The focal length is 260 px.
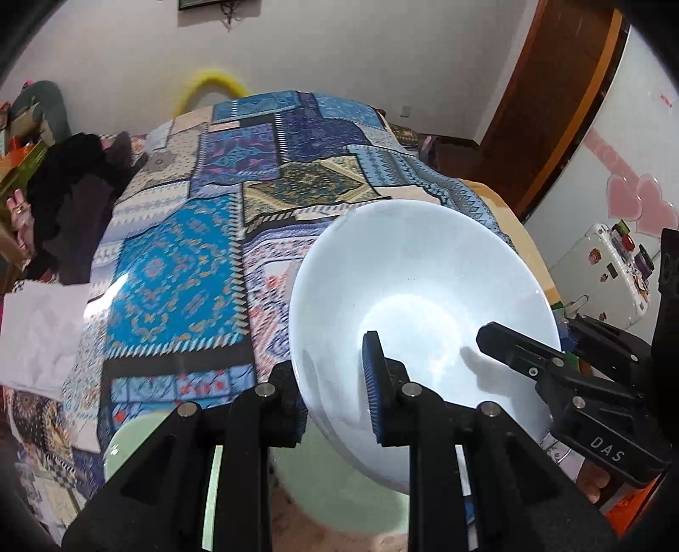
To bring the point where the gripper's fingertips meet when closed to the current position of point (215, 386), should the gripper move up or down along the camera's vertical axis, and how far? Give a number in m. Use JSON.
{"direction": "down", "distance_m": 0.078}

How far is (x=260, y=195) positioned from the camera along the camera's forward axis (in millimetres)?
387

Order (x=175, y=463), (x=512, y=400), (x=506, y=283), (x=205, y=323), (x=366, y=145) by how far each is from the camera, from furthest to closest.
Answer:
(x=366, y=145) > (x=205, y=323) > (x=506, y=283) > (x=512, y=400) > (x=175, y=463)

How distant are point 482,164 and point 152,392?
95.88 inches

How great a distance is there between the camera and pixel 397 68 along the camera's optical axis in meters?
1.21

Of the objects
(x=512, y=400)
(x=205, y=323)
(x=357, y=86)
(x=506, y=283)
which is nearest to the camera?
(x=512, y=400)

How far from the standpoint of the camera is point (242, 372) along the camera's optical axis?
238 mm

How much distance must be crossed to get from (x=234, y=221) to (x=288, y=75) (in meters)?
1.23

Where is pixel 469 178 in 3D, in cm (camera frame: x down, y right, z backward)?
(-70.1, 95.0, -165.9)

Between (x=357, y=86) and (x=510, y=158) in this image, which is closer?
(x=357, y=86)

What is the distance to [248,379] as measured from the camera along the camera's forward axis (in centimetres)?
23.3

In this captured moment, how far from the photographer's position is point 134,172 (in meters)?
0.48

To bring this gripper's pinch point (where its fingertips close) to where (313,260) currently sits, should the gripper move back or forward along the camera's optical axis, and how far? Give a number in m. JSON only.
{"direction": "back", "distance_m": 0.030}

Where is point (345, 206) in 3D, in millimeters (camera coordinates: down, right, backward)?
(-99, 7, -372)

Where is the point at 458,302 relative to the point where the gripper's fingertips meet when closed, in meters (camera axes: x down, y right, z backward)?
(-0.019, 0.066, -0.004)

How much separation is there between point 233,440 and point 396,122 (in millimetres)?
1946

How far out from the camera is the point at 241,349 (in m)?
0.25

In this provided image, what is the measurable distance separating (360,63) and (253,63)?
0.60 meters

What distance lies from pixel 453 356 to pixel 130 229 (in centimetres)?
53.6

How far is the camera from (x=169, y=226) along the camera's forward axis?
0.33 m

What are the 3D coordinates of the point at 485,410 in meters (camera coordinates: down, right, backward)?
(0.038, 0.040, -0.057)

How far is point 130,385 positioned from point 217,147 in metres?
0.54

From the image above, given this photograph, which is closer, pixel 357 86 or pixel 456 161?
pixel 357 86

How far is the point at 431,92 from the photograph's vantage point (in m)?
1.42

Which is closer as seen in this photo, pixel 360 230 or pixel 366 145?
pixel 360 230

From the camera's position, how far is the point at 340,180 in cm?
44.5

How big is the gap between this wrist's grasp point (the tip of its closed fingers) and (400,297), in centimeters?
3.9
